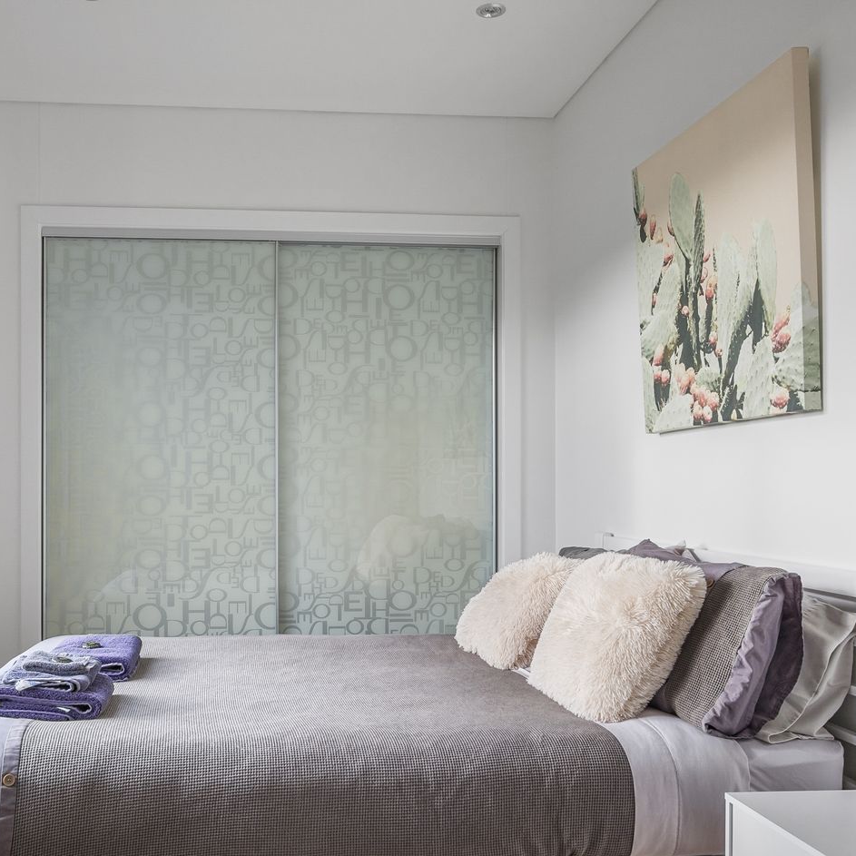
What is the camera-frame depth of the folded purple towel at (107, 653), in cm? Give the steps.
Edges: (52, 649), (141, 649)
Actual span parallel to the image plane ≈ 26.6 cm
Apparent span = 141 - 52 = 89 px
Focal length ≈ 890 px
Depth = focal length * actual span / apparent span = 890 * 26.6 / 89 = 266.0 cm
